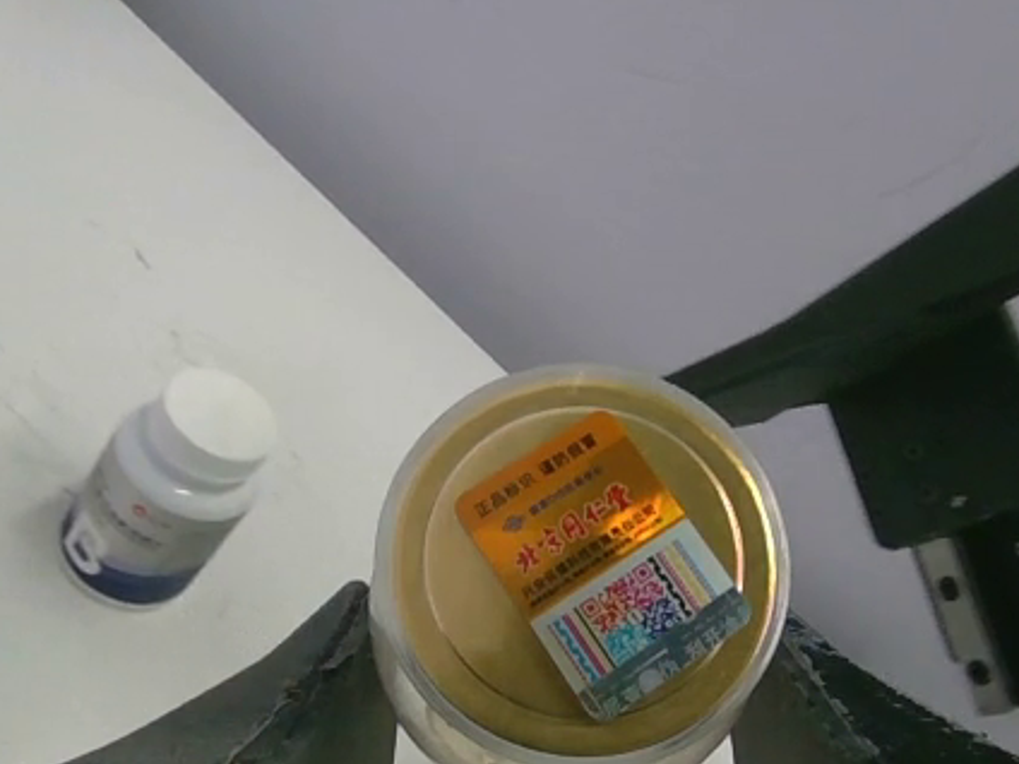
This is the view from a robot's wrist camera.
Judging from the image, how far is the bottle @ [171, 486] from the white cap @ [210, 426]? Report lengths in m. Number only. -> 0.023
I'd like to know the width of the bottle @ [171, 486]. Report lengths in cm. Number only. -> 4.6
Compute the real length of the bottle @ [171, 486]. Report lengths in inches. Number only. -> 3.6
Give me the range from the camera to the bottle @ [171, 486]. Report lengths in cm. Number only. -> 30.2
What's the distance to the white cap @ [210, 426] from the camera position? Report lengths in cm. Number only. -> 30.0
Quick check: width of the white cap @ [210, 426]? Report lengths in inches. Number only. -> 1.5
